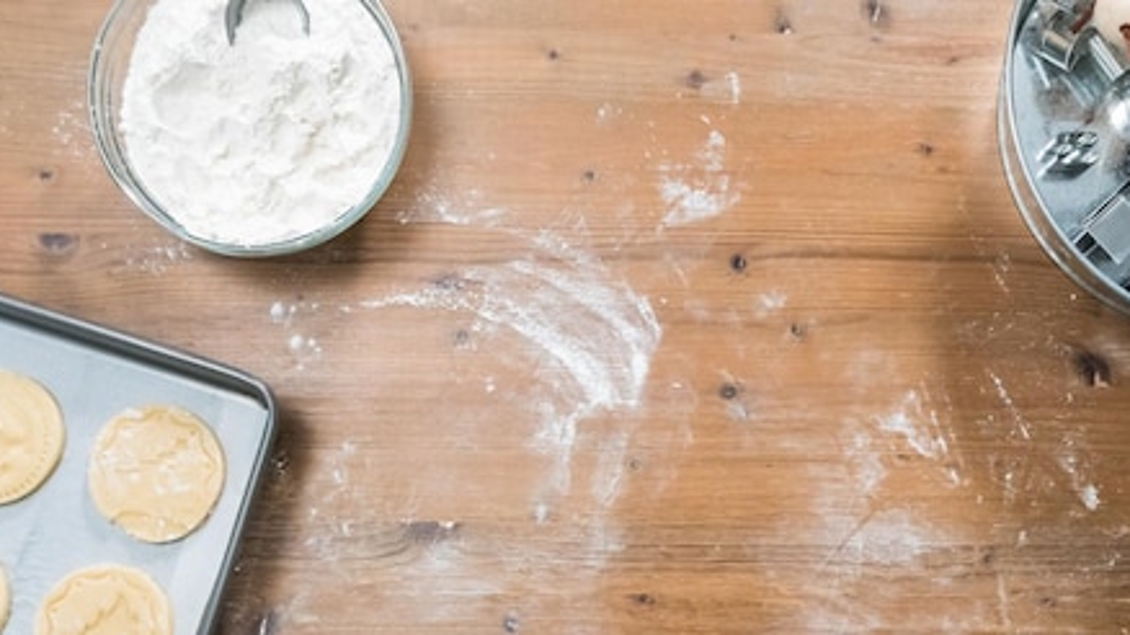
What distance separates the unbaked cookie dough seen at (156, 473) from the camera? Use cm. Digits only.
101.3
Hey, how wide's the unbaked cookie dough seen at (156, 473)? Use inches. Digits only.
2.5
